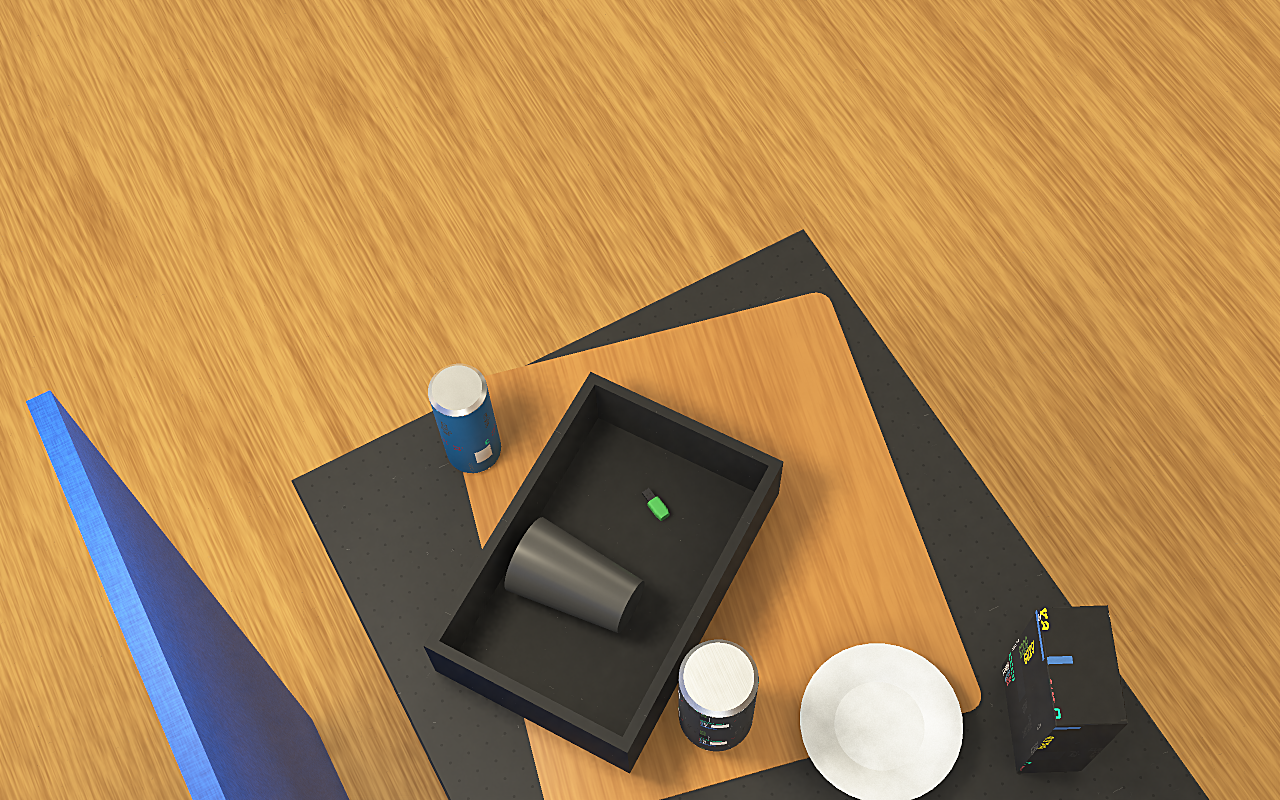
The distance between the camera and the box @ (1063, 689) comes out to 1.24 m.
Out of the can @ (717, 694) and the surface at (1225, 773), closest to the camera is the can @ (717, 694).
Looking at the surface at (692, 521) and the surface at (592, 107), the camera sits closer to the surface at (692, 521).
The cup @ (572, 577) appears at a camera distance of 1.39 m.
